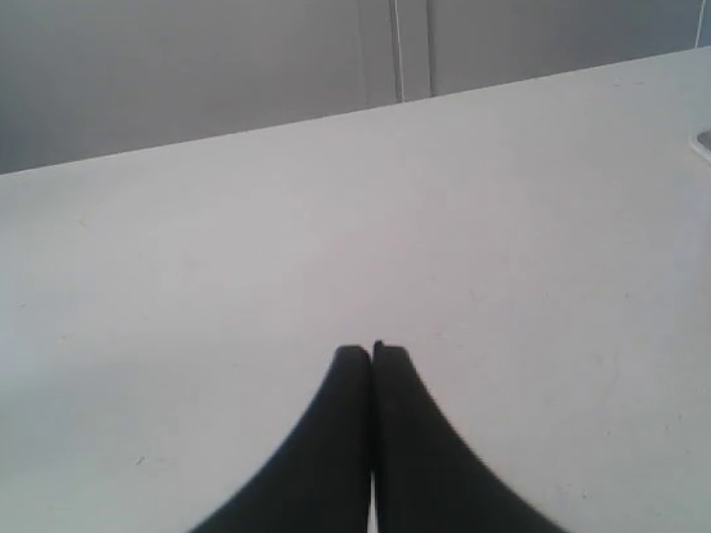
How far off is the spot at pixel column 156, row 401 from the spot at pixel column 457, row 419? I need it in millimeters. Straight line: 165 mm.
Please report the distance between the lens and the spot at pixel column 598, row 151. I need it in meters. 0.575 m from the camera.
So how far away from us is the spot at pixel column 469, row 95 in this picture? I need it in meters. About 0.745 m from the camera.
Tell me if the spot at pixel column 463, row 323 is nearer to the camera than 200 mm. No
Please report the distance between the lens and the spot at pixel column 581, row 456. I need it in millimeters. 295 mm.
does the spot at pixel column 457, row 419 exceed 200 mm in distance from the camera Yes
